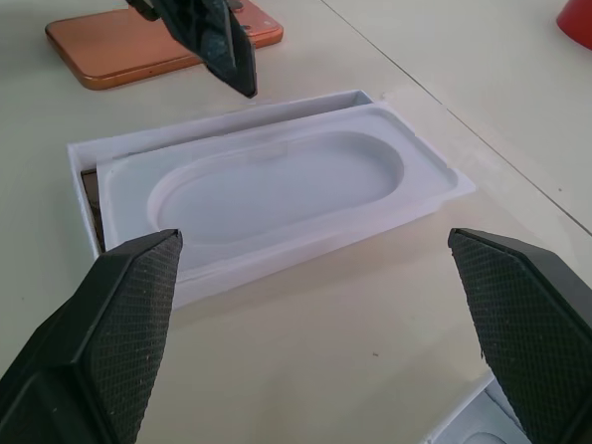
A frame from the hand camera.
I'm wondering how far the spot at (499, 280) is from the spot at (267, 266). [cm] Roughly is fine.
About 12 centimetres.

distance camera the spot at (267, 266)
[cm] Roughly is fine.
About 18 centimetres.

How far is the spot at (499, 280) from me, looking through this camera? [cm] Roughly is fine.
About 8 centimetres.

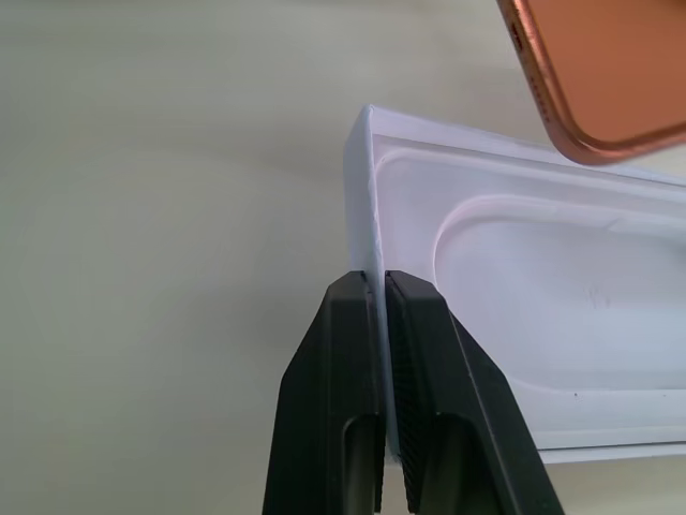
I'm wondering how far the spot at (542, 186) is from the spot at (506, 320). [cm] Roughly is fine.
About 5 centimetres.

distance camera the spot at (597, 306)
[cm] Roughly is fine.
About 13 centimetres.

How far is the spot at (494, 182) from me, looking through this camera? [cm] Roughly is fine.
About 13 centimetres.

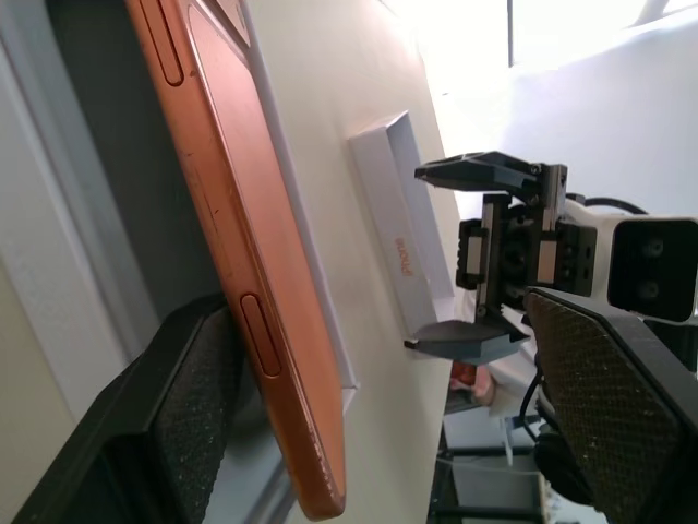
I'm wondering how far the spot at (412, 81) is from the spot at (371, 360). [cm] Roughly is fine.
About 47 centimetres.

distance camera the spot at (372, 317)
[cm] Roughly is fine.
About 29 centimetres.

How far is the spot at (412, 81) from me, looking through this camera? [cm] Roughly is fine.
About 60 centimetres.

